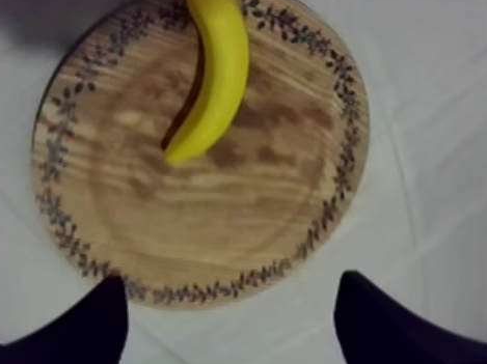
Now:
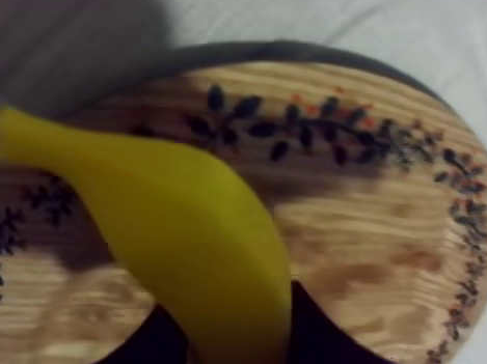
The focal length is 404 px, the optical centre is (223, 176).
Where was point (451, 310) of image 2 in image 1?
[338, 168]
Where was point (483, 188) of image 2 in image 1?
[352, 80]
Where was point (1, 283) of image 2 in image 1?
[122, 54]
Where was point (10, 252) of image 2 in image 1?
[134, 38]
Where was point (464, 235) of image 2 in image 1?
[343, 108]
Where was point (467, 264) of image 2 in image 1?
[345, 131]
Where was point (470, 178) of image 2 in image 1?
[345, 72]
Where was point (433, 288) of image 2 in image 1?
[326, 143]
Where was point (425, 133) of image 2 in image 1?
[322, 38]
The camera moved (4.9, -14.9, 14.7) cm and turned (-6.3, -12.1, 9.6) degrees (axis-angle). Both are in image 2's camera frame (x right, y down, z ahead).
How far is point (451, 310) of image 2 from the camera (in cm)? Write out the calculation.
Match in image 1: (338, 168)
Lens distortion: too large to triangulate
Depth ≈ 19.3 cm
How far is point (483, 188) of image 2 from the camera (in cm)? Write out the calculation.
Match in image 1: (352, 80)
Lens distortion: too large to triangulate
Depth ≈ 15.0 cm
